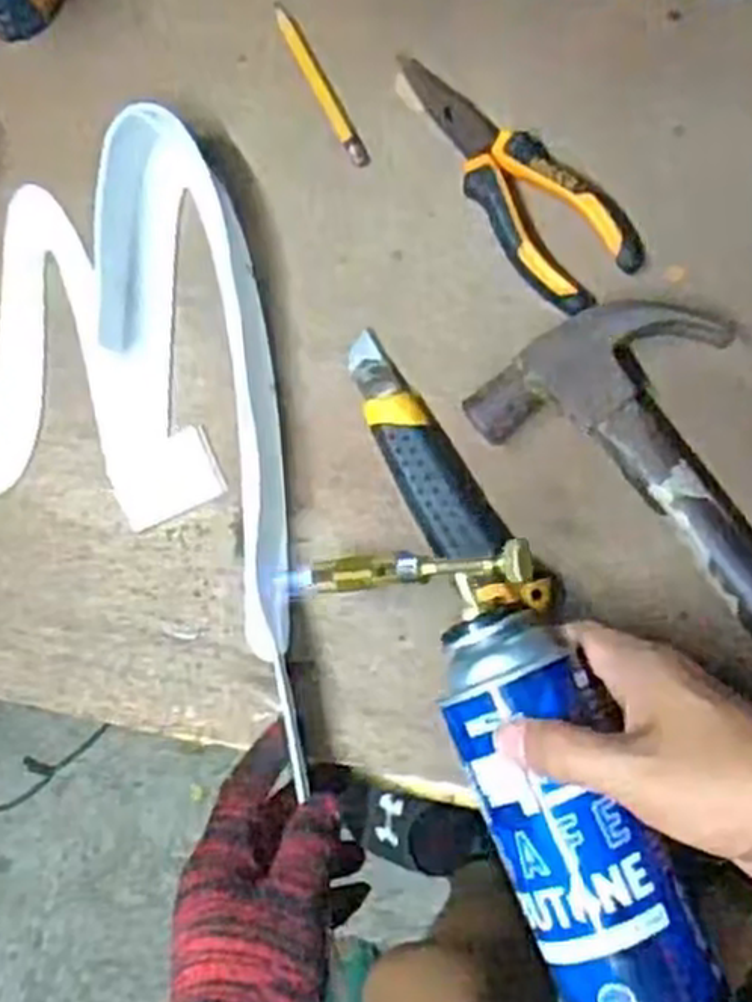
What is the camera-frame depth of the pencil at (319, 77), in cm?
57.0
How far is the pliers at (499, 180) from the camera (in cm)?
54.6
